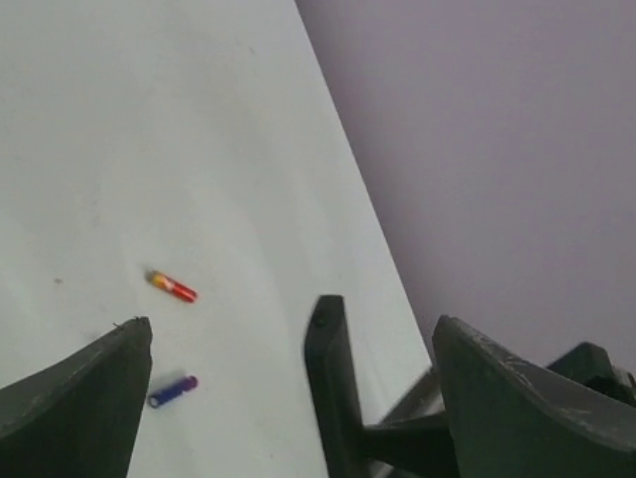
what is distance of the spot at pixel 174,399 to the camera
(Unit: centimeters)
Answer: 40.9 cm.
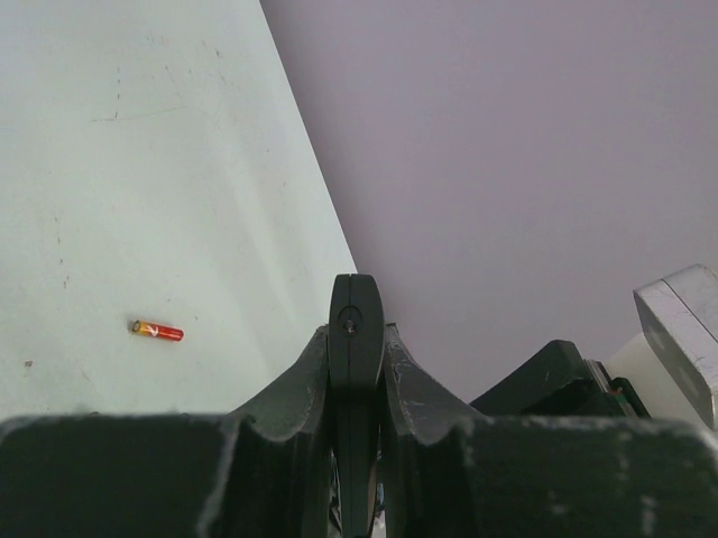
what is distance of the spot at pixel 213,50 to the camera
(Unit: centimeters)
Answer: 51.2 cm.
